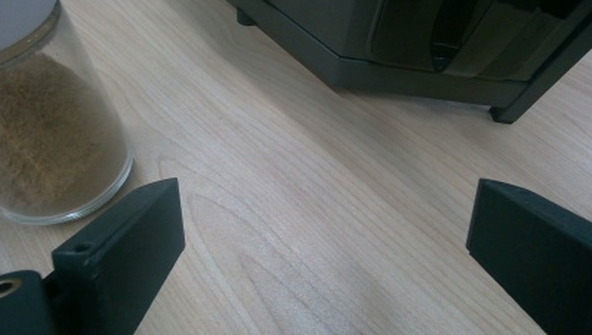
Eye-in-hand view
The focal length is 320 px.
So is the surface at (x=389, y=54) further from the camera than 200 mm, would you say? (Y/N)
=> N
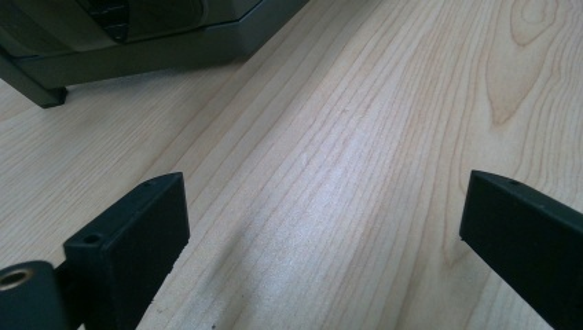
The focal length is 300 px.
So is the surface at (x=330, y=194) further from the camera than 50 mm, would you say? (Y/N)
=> Y
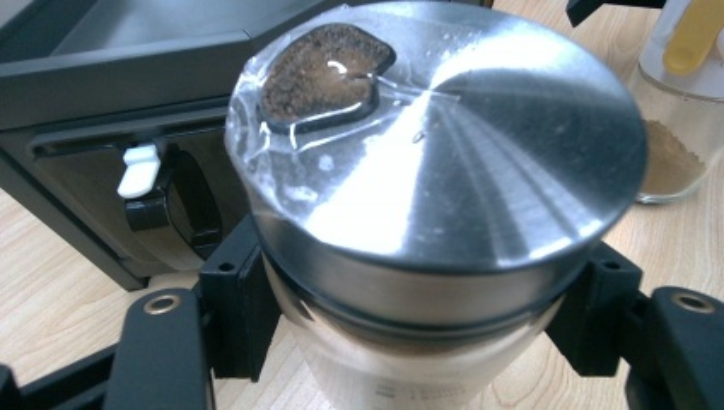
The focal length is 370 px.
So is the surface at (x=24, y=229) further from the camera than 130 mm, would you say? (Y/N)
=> Y
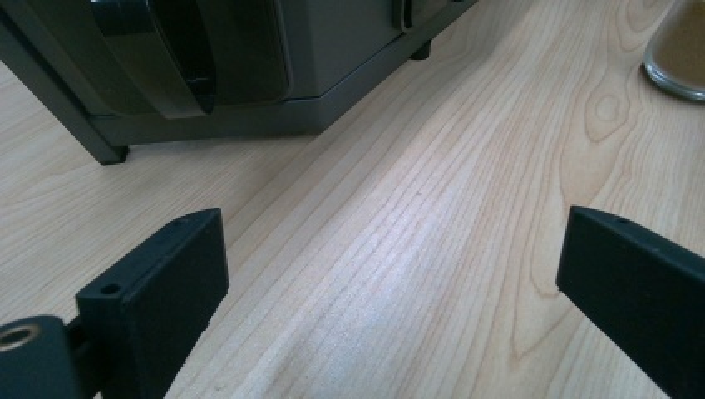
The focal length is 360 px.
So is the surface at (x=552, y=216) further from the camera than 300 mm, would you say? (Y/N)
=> N
